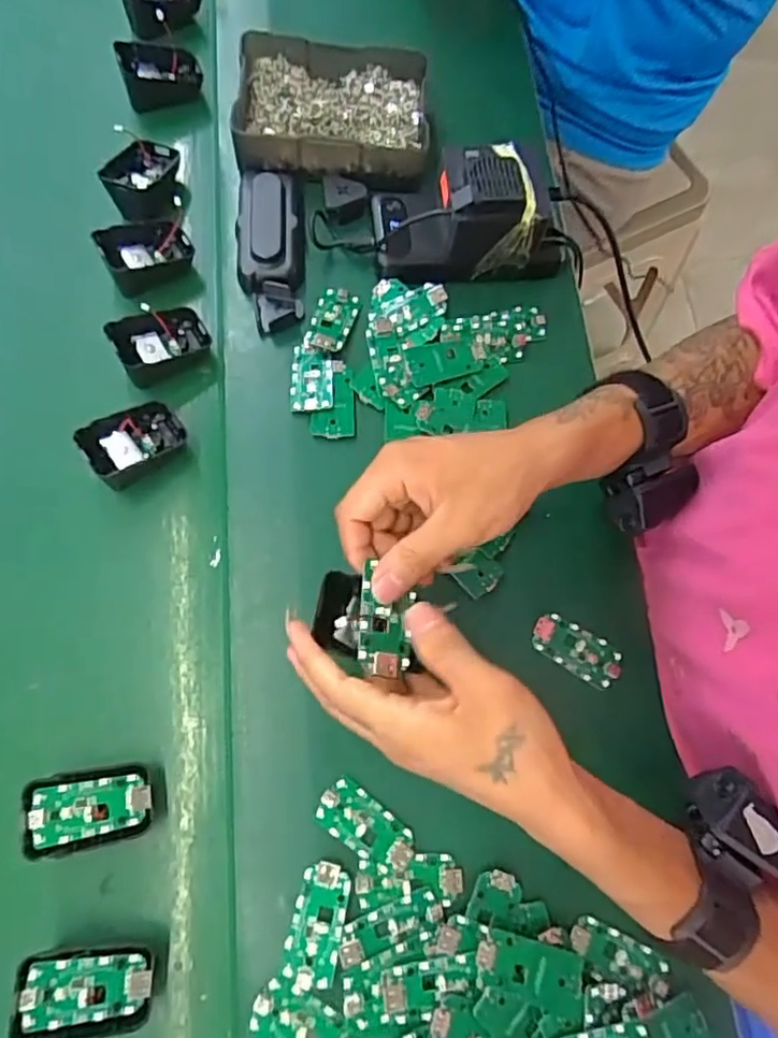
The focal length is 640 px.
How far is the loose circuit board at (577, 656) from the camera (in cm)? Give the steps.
Edges: (534, 625), (621, 676)
Physical size ≈ 7.0 cm
Size in the image = √((621 − 534)² + (676 − 625)²) = 101 px
Depth = focal length × physical size / size in the image = 640 × 7.0 / 101 = 44.4 cm
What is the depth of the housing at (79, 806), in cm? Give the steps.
Edges: (22, 821), (154, 798)
Physical size ≈ 8.0 cm
Size in the image = √((154 − 22)² + (821 − 798)²) = 134 px
Depth = focal length × physical size / size in the image = 640 × 8.0 / 134 = 38.2 cm
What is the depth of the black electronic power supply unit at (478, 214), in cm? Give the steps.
Edges: (372, 213), (553, 214)
Physical size ≈ 14.1 cm
Size in the image = √((553 − 372)² + (214 − 213)²) = 181 px
Depth = focal length × physical size / size in the image = 640 × 14.1 / 181 = 49.9 cm
